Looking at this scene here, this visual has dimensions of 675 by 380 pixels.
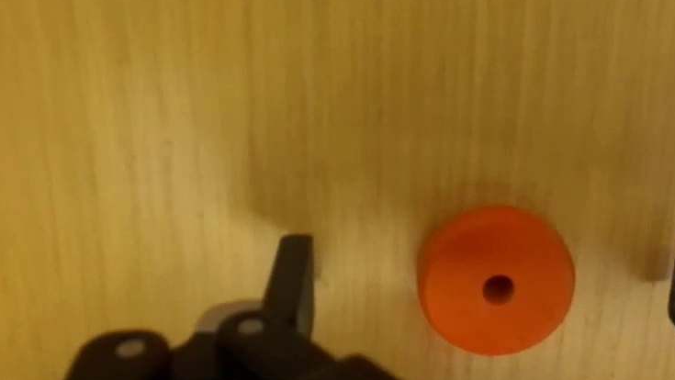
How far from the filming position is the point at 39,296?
6.83 inches

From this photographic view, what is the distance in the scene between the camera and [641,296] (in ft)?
0.543

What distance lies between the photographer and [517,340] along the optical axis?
161 millimetres

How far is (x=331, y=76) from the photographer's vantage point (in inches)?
5.94

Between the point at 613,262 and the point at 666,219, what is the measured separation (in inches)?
0.63

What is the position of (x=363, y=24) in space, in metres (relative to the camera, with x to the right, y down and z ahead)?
(0.006, -0.036, 0.147)

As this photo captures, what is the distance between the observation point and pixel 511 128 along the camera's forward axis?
15.3cm

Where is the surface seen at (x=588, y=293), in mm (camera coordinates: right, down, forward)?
(62, 26, 166)

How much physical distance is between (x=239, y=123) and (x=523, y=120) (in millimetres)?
65

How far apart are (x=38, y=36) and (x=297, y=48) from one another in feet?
0.188

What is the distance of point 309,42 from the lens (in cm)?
14.9

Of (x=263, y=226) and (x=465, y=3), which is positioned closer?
(x=465, y=3)

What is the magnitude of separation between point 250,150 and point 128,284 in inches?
1.86

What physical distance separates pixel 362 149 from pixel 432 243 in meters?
0.028

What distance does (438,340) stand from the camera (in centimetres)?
17.3

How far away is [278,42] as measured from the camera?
0.488 ft

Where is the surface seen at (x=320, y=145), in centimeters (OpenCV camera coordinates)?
(-0.4, -1.0, 15.6)

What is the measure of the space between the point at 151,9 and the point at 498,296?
103 millimetres

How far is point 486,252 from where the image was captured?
0.508ft
